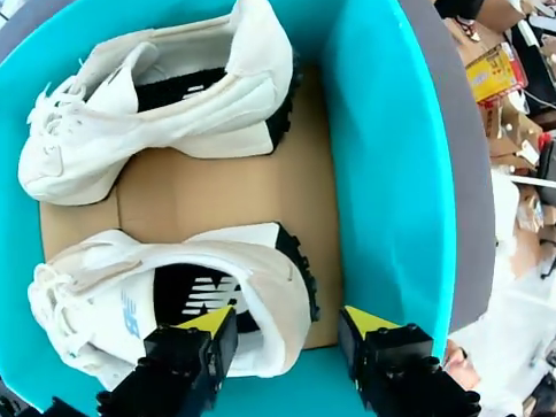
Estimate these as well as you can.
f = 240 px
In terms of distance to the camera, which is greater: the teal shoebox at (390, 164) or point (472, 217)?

point (472, 217)

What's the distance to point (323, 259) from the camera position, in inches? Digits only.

8.3

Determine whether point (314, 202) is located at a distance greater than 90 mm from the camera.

yes

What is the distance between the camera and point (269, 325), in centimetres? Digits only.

9.7

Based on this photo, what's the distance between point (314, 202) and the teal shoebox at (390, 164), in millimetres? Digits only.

101

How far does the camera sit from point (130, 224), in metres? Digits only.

0.202

